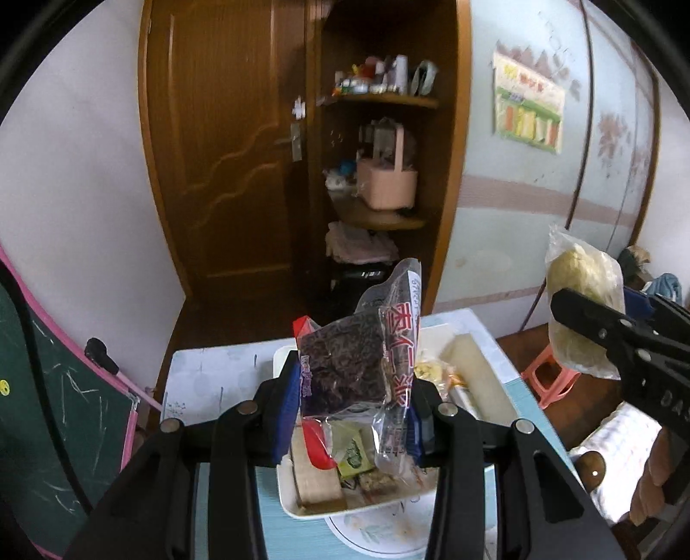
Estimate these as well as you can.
From the viewpoint of this shot, is the brown wooden door near column 224, row 151 under 800 millimetres away?
Answer: no
From the viewpoint of this shot, is the pink plastic basket near column 386, row 185 under 600 millimetres away?
Answer: no
From the viewpoint of this shot, is the white rectangular plastic tray near column 287, row 494 under 500 millimetres away?
Answer: yes
From the viewpoint of this shot, is the small pale blue table near column 203, row 371 under 210 millimetres away?
Answer: no
From the viewpoint of this shot, is the spot at pixel column 534, row 119 under 320 millimetres away?
Answer: no
From the viewpoint of this shot, is the spot at pixel column 472, row 287 under 2000 millimetres away?
Answer: yes
